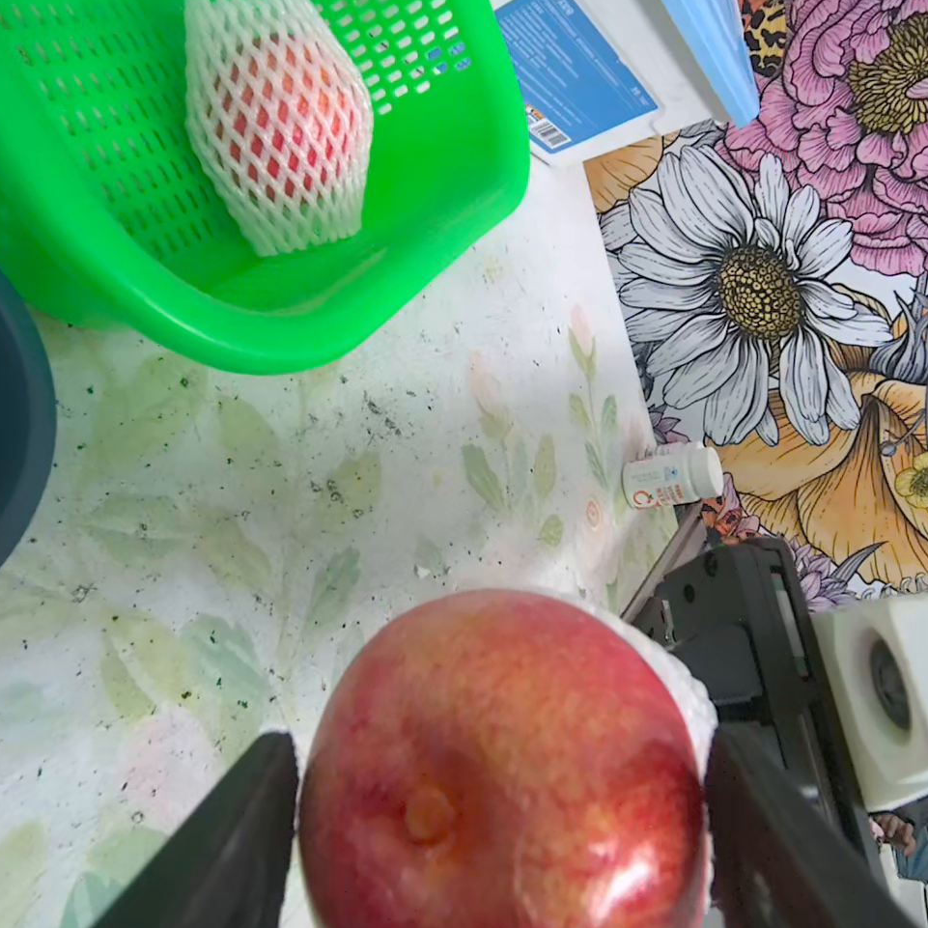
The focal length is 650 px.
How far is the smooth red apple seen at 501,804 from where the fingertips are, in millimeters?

20

